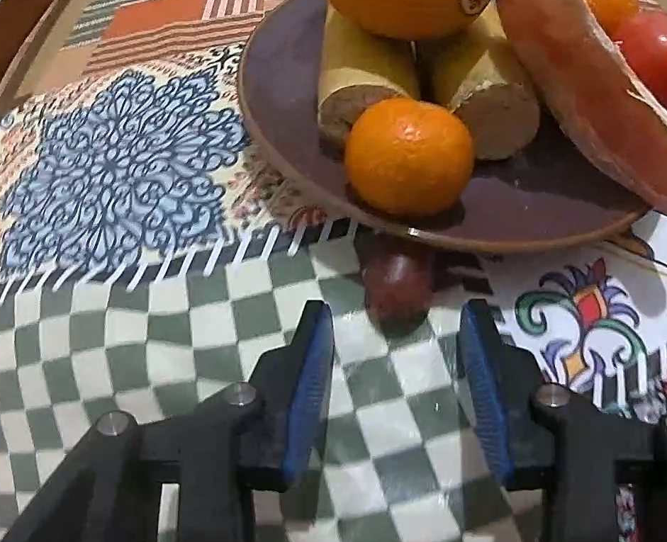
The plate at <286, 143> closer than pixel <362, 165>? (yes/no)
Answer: no
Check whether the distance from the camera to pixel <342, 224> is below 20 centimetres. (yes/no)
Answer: yes
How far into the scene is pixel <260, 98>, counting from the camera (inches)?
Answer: 6.0
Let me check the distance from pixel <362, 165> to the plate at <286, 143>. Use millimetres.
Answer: 39
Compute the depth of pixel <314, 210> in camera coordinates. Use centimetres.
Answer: 15.6
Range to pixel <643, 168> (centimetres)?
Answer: 10.5
